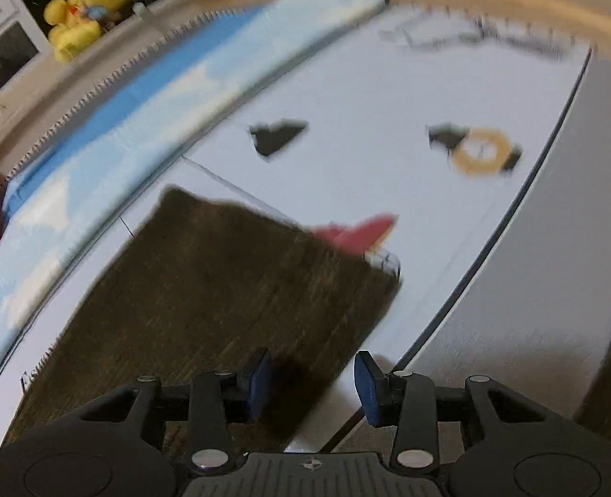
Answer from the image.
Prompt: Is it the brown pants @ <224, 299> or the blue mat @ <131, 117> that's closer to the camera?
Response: The brown pants

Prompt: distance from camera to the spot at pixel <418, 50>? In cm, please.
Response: 35.0 centimeters

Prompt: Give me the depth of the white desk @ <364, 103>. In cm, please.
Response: 31.1 centimeters

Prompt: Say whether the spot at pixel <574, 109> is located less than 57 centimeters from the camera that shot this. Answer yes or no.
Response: Yes

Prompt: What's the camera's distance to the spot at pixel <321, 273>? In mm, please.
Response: 181 millimeters

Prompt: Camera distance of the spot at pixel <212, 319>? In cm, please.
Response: 18.2 centimeters

